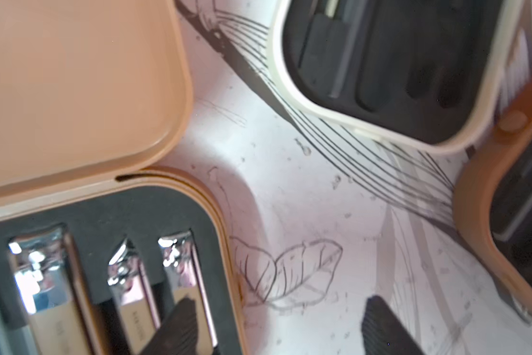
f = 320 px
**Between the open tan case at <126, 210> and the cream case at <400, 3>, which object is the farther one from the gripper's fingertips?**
The cream case.

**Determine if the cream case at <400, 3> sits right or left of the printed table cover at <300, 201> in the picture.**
Right.

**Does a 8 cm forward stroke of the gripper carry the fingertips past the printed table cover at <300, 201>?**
Yes.

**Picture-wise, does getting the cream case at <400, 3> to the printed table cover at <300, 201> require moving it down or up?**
Down.

